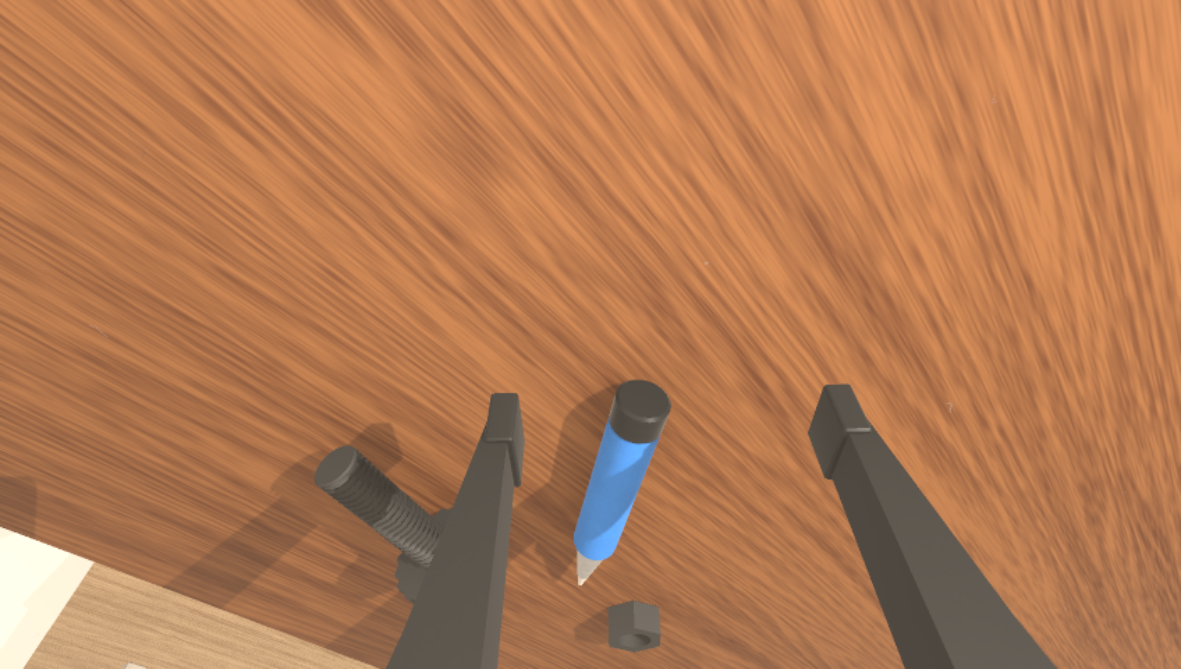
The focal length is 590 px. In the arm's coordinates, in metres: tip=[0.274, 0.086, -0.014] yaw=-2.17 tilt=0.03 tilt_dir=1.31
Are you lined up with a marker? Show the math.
Marker: at (619, 470)
Spot straight below the gripper: (657, 323)
Error right in the picture ≈ -0.011 m
Error up in the picture ≈ -0.048 m
Picture right, in the arm's axes = (cos(yaw), sin(yaw)) = (cos(-2.17), sin(-2.17)) = (-0.564, -0.826)
Picture up, in the arm's axes = (-sin(yaw), cos(yaw)) = (0.826, -0.564)
Move = error right · picture right + error up · picture up = -0.011 · (-0.564, -0.826) + (-0.048) · (0.826, -0.564) = (-0.033, 0.036) m
Goal = tip + move = (0.274, 0.086) + (-0.033, 0.036) = (0.241, 0.122) m
Distance to move = √((-0.033)² + 0.036²) = 0.049 m
Lined up (within 0.02 m)? 0.049 ≥ 0.02, so no
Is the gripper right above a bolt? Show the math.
Bolt: at (385, 513)
Spot straight below the gripper: (657, 323)
Error right in the picture ≈ -0.089 m
Error up in the picture ≈ -0.062 m
Picture right, in the arm's axes = (cos(yaw), sin(yaw)) = (cos(-2.17), sin(-2.17)) = (-0.564, -0.826)
Picture up, in the arm's axes = (-sin(yaw), cos(yaw)) = (0.826, -0.564)
Move = error right · picture right + error up · picture up = -0.089 · (-0.564, -0.826) + (-0.062) · (0.826, -0.564) = (-0.001, 0.108) m
Goal = tip + move = (0.274, 0.086) + (-0.001, 0.108) = (0.273, 0.194) m
Distance to move = √((-0.001)² + 0.108²) = 0.108 m
Lined up (within 0.02 m)? 0.108 ≥ 0.02, so no
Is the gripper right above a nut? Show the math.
Nut: at (634, 622)
Spot straight below the gripper: (657, 323)
Error right in the picture ≈ -0.001 m
Error up in the picture ≈ -0.181 m
Picture right, in the arm's axes = (cos(yaw), sin(yaw)) = (cos(-2.17), sin(-2.17)) = (-0.564, -0.826)
Picture up, in the arm's axes = (-sin(yaw), cos(yaw)) = (0.826, -0.564)
Move = error right · picture right + error up · picture up = -0.001 · (-0.564, -0.826) + (-0.181) · (0.826, -0.564) = (-0.149, 0.103) m
Goal = tip + move = (0.274, 0.086) + (-0.149, 0.103) = (0.125, 0.189) m
Distance to move = √((-0.149)² + 0.103²) = 0.181 m
Lined up (within 0.02 m)? 0.181 ≥ 0.02, so no
